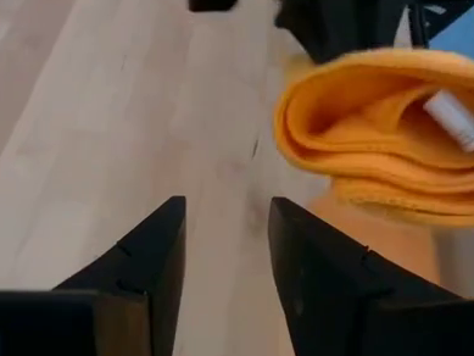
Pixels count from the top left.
I need the approach-axis distance from the fingertips to the white label at (445, 107). Answer in a sentence.
=> Counting only the direction the gripper points, the white label at (445, 107) is ahead of the jaw tips by 22 millimeters.
I need the approach-axis distance from the fingertips to the orange cloth at (357, 133). Answer in a sentence.
=> Counting only the direction the gripper points, the orange cloth at (357, 133) is ahead of the jaw tips by 30 millimeters.
Operator question: how far should I jog the arm left/right and up/down to center on the orange cloth at (357, 133)? Answer in a sentence.
=> Aligning the claw with the orange cloth at (357, 133) in the gripper frame takes 46 millimeters to the right and 15 millimeters up.
in the cam frame, jaws up or down toward the white label at (445, 107)
Answer in a sentence.
=> Seen from the hand camera, aiming at the white label at (445, 107) calls for a shift up.
Identify whether the white label at (445, 107) is left or right of the gripper in the image. Answer in a sentence.
=> The side of the gripper that the white label at (445, 107) is on is the right.
